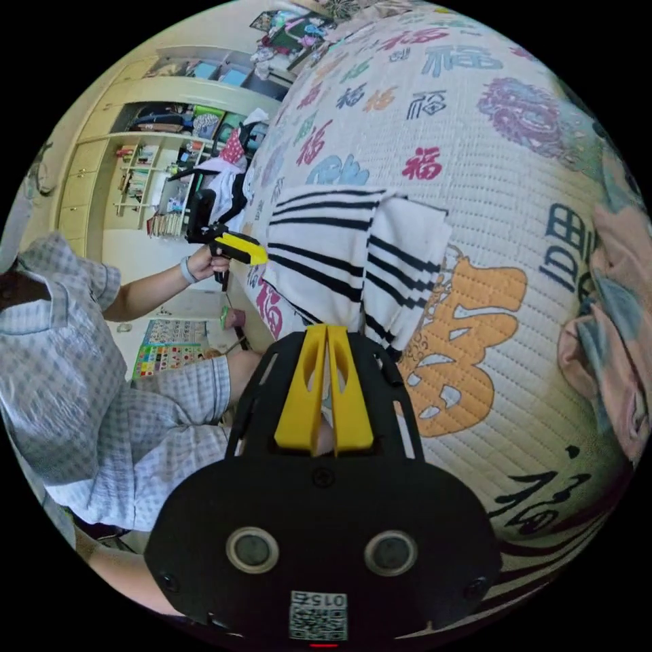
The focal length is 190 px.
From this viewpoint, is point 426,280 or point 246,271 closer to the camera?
point 426,280

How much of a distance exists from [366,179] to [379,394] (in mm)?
238

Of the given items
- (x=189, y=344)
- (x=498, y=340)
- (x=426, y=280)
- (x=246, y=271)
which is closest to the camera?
(x=498, y=340)

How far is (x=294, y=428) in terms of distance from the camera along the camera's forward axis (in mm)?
63

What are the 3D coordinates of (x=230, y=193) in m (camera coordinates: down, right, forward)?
(-0.540, -0.379, 0.576)

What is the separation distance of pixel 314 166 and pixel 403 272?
28.4 centimetres

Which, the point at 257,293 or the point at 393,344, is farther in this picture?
the point at 257,293

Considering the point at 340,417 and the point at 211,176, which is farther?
the point at 211,176

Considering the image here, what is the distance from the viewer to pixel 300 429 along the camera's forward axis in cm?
6.3

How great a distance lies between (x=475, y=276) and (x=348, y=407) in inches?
5.14

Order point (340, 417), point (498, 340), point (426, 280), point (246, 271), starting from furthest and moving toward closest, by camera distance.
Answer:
point (246, 271) > point (426, 280) > point (498, 340) > point (340, 417)

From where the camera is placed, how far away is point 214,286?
2629mm

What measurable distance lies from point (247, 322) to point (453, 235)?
2046 mm

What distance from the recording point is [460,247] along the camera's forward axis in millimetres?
119

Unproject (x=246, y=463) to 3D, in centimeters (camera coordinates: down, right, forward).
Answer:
(3.9, -2.4, 4.6)

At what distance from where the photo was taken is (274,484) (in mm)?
42

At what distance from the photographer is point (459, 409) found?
12.3 cm

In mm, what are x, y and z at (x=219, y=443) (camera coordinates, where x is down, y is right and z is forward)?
(199, -193, 277)

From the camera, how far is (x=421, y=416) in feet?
0.48

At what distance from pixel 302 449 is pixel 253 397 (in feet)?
0.10

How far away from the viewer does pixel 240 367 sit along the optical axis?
0.48 m

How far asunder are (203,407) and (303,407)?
446 mm

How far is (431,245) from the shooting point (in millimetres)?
129
